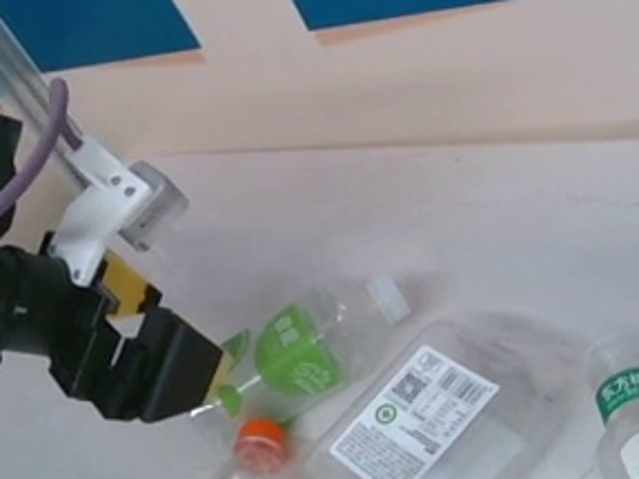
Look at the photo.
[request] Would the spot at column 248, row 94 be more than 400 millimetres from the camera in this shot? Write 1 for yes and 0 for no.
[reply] 1
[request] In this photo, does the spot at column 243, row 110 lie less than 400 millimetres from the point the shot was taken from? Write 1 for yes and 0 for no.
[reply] 0
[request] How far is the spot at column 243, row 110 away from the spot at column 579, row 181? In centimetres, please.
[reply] 33.6 centimetres
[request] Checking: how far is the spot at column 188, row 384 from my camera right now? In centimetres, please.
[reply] 49.1 centimetres
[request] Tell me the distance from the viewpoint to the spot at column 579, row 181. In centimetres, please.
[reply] 64.1 centimetres
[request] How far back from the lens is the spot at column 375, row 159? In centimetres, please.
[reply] 77.2 centimetres
